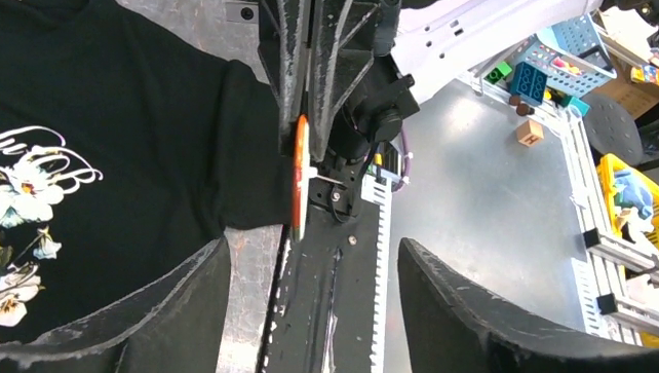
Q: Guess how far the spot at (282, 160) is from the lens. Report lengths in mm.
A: 519 millimeters.
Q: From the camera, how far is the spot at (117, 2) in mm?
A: 510 millimeters.
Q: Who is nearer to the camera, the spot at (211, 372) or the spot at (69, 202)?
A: The spot at (211, 372).
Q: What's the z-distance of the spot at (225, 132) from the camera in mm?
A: 482 millimeters.
